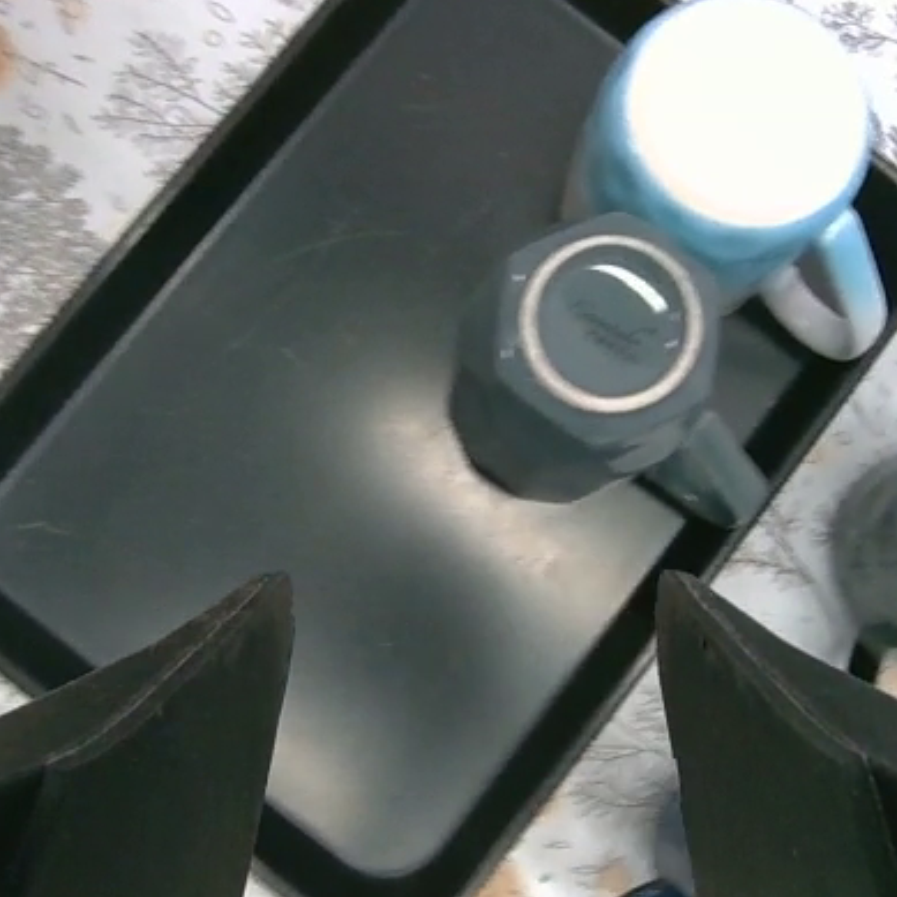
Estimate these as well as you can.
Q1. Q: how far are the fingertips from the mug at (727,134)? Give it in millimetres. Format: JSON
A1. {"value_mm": 180}

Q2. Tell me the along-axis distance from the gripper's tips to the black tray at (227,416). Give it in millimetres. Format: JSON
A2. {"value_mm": 153}

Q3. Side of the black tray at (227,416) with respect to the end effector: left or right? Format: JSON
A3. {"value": "left"}

